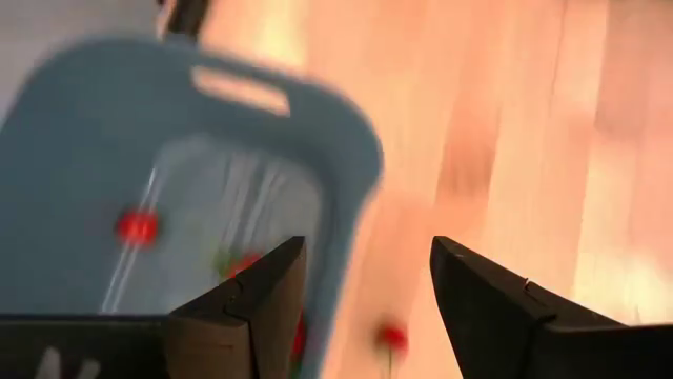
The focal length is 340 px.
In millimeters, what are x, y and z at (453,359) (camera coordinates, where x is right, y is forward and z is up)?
(94, 277, -136)

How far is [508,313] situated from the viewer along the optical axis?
63 mm

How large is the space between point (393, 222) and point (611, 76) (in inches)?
10.50

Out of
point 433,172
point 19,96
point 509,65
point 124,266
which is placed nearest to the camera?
point 19,96

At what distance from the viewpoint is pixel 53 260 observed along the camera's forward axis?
0.670 ft

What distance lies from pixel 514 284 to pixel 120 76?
22.9cm

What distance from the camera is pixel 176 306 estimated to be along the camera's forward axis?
0.853 ft

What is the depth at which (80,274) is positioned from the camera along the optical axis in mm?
228

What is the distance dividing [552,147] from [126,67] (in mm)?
345

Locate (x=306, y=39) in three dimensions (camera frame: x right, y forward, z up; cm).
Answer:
(-3.0, 30.7, 13.9)

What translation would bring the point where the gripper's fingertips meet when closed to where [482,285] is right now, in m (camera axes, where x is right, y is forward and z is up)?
(0.020, -0.037, -0.001)

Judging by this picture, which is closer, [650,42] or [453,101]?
[453,101]

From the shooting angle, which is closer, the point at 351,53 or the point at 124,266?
the point at 124,266

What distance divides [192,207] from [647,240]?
0.40 metres

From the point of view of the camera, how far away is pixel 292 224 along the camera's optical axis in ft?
0.92

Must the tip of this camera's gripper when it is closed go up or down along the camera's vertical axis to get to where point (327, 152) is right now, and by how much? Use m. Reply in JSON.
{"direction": "up", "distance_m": 0.049}

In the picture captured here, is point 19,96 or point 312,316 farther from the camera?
point 312,316

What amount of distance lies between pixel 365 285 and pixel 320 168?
103mm

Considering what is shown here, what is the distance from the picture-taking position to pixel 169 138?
0.27m

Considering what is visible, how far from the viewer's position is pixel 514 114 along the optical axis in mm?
316

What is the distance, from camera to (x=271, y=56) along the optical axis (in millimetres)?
301

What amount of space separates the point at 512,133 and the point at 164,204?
0.31m

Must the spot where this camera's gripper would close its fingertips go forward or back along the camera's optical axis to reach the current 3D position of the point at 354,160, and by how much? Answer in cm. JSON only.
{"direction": "forward", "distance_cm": 10.7}

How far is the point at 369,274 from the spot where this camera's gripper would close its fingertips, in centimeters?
17.8

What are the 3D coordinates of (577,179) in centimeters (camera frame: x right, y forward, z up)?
(22.1, 31.2, 1.2)

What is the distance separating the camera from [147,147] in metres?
0.26

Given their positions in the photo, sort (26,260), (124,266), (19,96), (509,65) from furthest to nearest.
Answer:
(509,65)
(124,266)
(26,260)
(19,96)
